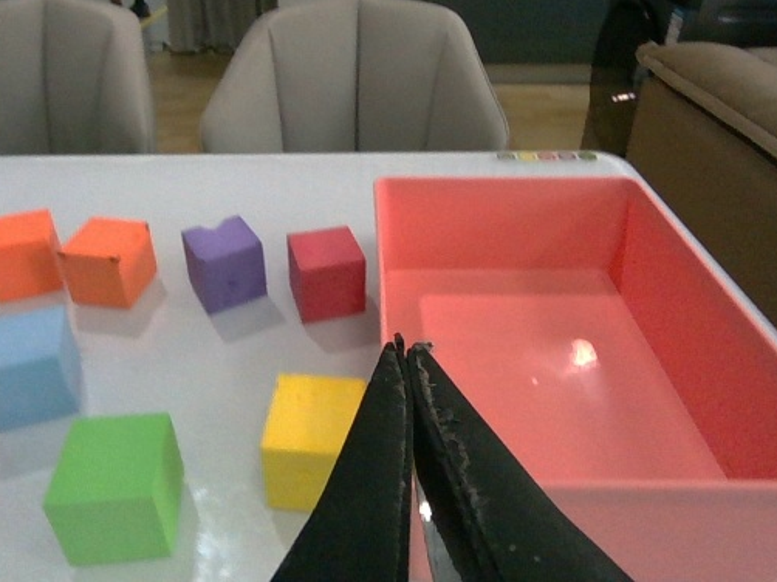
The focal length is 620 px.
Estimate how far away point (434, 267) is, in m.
0.617
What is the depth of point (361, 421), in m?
0.079
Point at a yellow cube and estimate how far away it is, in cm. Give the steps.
Pixel: (311, 434)
Edges: (283, 509), (323, 376)
Apparent span = √((323 − 283)² + (509 − 376)²) = 139 px
True span ≈ 8.8 cm
Depth = focal length × true span ÷ apparent span = 620 × 8.8 ÷ 139 = 39.3 cm
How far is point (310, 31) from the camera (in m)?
1.023
